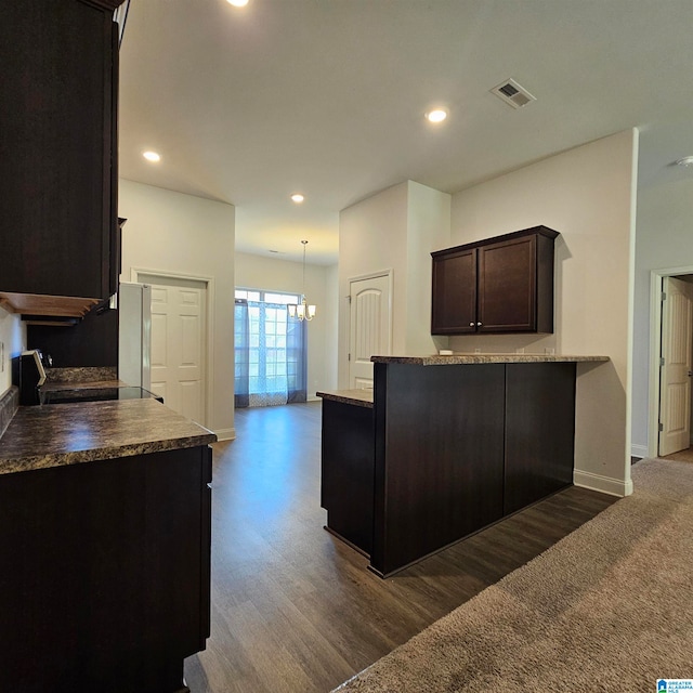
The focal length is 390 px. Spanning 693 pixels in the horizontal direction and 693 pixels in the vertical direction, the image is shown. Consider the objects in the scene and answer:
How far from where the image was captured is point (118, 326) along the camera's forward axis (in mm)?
3365

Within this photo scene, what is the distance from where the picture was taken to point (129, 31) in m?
2.29

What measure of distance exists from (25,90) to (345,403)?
6.06 ft

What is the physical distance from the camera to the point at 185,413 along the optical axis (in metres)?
4.95

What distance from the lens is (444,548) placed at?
2312 millimetres

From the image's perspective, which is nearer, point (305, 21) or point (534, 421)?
point (305, 21)

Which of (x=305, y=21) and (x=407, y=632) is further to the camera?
(x=305, y=21)

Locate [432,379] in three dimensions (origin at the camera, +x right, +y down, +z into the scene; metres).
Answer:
(0.49, 0.19, 2.22)

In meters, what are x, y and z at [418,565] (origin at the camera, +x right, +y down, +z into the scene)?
(0.40, 1.21, 2.15)

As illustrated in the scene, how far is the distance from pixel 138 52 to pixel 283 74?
2.96ft

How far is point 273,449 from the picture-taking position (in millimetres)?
4562

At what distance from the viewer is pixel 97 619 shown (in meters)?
1.14

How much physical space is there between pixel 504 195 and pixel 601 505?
10.1 feet

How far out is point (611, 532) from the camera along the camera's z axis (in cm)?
253

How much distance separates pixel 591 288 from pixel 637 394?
6.54ft

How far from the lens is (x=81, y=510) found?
1.12m

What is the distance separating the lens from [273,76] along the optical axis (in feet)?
8.71

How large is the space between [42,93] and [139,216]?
3774 mm

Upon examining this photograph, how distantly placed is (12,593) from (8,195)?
106 cm

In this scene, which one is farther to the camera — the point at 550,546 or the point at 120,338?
the point at 120,338

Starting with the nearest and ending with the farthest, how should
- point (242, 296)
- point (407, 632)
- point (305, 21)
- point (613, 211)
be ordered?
1. point (407, 632)
2. point (305, 21)
3. point (613, 211)
4. point (242, 296)

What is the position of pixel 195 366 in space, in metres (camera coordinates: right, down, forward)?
(-1.94, 0.26, 5.00)

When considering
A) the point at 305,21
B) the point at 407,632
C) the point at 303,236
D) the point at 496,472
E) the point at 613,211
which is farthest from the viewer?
the point at 303,236
